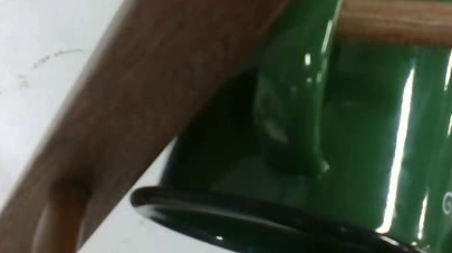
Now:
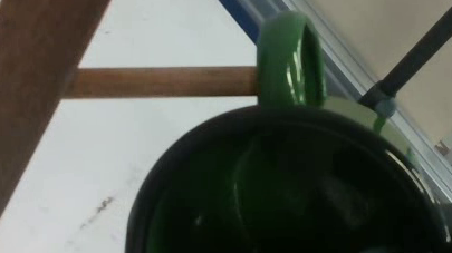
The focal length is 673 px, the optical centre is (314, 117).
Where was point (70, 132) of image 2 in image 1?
hidden
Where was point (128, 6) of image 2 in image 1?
out of view
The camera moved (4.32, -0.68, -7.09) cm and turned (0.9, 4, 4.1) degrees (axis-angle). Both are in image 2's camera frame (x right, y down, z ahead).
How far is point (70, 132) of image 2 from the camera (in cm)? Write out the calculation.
Match in image 1: hidden, so can't triangulate
Estimated depth ≈ 54.3 cm
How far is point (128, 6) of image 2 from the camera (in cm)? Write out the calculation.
Match in image 1: out of view, so can't triangulate
Estimated depth ≈ 68.3 cm
